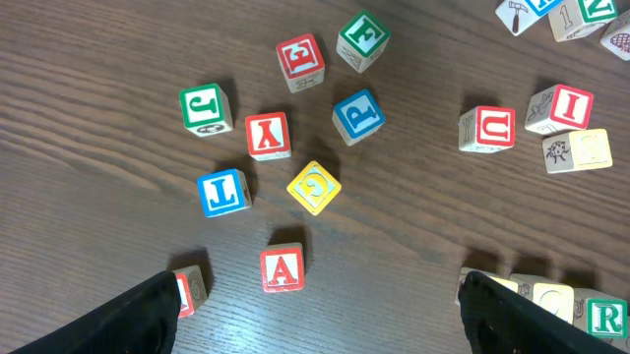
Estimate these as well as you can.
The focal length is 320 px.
Question: Treating the picture as a map oriented with south at the top, which is further south: the cube at (x=357, y=113) or the block at (x=364, y=34)?
Answer: The block.

Question: Reading the image line by line, starting at the top like a page of text, which of the block at (x=364, y=34) or the cube at (x=357, y=113) comes later?
Answer: The cube.

